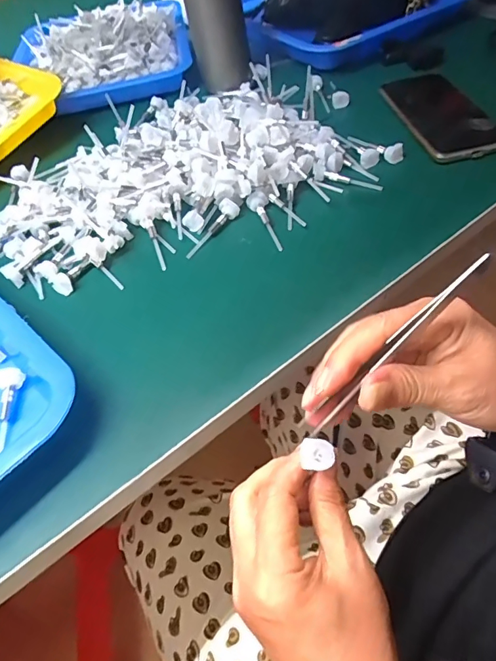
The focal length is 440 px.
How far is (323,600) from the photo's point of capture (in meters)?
0.206

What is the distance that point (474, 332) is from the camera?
21.7 centimetres

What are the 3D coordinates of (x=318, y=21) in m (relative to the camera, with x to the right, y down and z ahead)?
(0.100, -0.435, 0.596)

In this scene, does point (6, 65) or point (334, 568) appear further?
point (6, 65)

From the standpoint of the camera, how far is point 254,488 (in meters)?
0.251

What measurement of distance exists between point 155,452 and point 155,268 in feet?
0.505

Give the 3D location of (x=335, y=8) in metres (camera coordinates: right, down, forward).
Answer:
(0.118, -0.430, 0.562)

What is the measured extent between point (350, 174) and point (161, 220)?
0.185 m

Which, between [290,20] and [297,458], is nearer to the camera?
[297,458]

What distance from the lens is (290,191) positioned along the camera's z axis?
0.397 m

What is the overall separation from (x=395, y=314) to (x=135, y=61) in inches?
22.15

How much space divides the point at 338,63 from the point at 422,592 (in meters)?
0.554

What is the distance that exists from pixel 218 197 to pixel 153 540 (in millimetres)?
371

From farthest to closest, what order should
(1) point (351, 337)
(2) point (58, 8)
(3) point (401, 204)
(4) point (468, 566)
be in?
(2) point (58, 8)
(3) point (401, 204)
(4) point (468, 566)
(1) point (351, 337)

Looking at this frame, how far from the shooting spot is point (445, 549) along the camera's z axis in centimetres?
33.4

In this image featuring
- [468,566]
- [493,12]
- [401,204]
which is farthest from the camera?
[493,12]

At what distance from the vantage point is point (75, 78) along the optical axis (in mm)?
596

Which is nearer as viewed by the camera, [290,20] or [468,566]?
[468,566]

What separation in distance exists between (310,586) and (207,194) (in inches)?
12.06

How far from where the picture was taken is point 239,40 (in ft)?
1.700

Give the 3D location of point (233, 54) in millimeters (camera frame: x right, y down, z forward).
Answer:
(-16, -337, 525)

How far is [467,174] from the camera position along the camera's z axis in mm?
398

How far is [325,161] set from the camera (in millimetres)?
408
